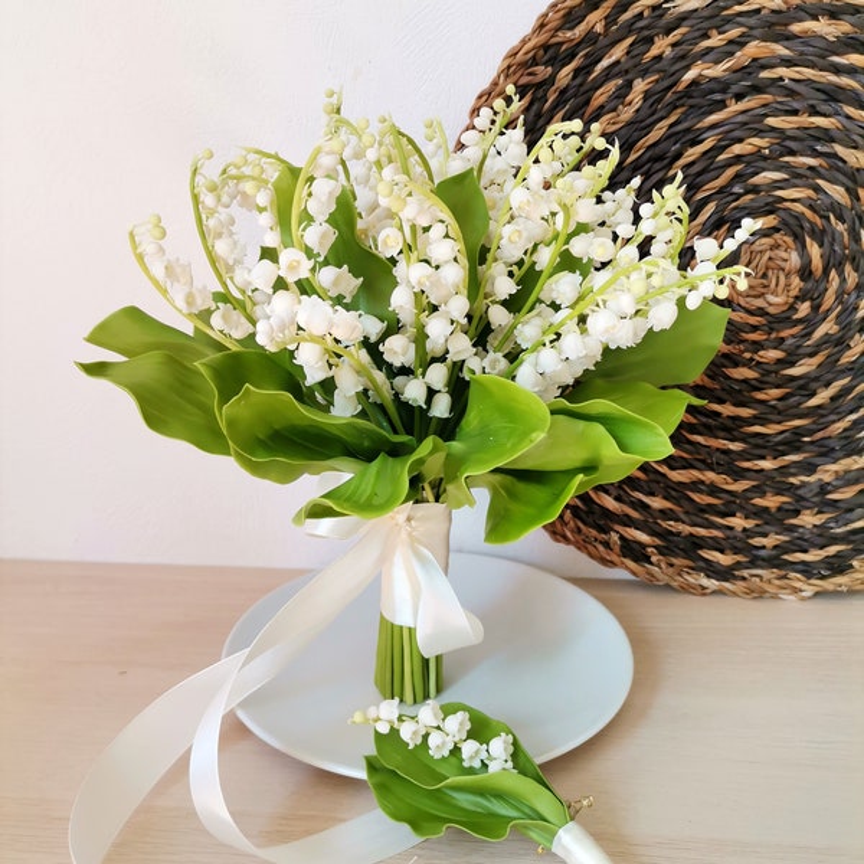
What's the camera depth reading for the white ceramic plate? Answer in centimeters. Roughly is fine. ~61 centimeters
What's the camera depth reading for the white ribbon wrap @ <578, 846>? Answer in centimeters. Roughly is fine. ~51 centimeters
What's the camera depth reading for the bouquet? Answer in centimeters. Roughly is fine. ~51 centimeters
